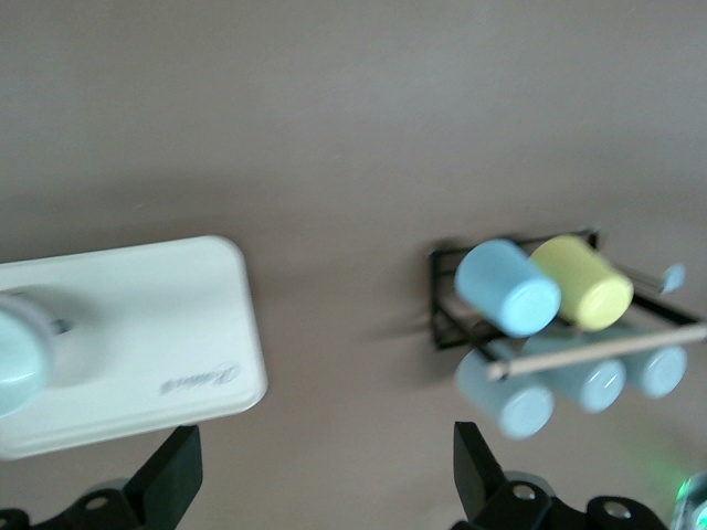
Is it point column 103, row 460 or point column 214, row 41 that's closer to the camera? point column 214, row 41
Report the depth value at point column 194, row 337. Use mm. A rough figure will do. 488 millimeters
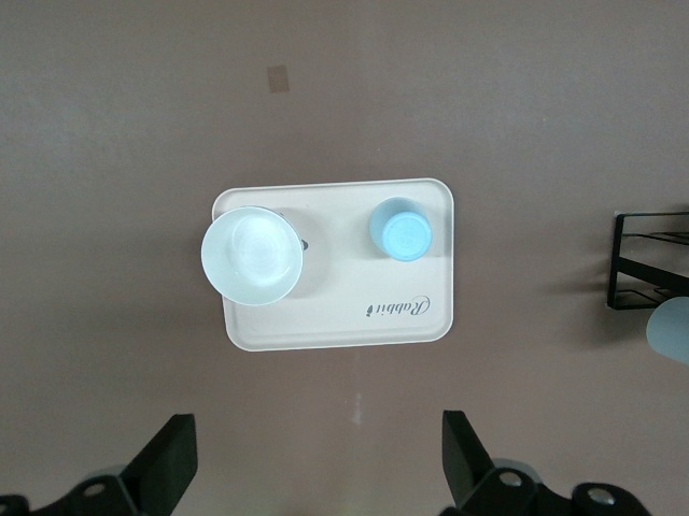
Report the depth value at point column 352, row 278. Use mm. A rough figure will do. 554 millimeters
